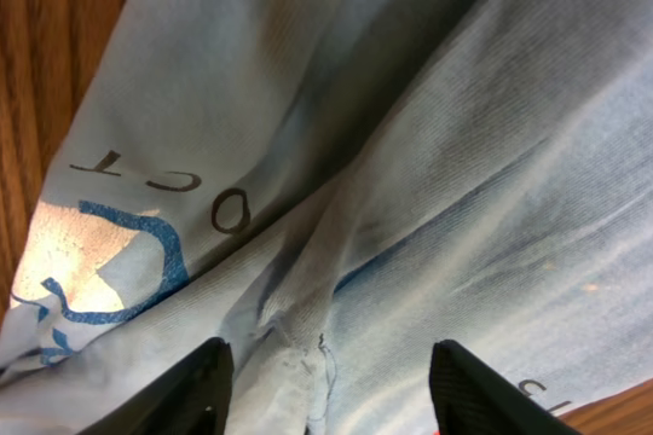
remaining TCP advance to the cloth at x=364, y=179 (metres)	0.020
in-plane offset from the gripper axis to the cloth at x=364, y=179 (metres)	0.008 to the right, then 0.039 up
